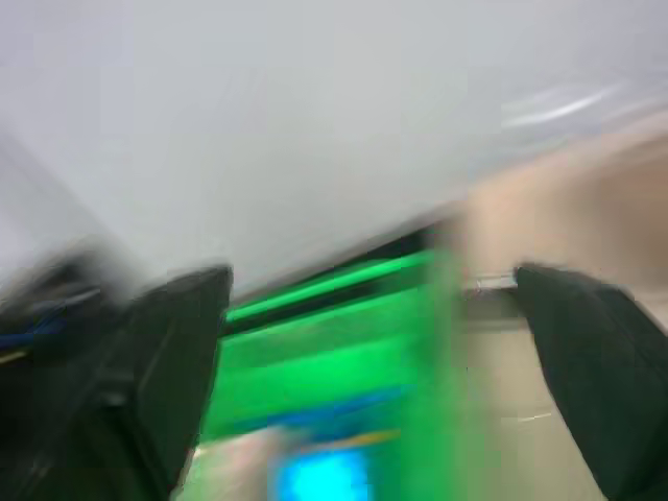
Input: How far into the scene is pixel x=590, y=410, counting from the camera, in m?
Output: Roughly 0.071 m from the viewpoint.
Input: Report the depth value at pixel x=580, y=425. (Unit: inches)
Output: 2.9 in.
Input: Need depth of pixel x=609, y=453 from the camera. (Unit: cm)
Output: About 6.7 cm.
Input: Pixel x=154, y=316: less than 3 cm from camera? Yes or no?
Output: No
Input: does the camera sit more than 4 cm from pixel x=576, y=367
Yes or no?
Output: Yes
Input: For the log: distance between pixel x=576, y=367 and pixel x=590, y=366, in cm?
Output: That's roughly 0.4 cm.
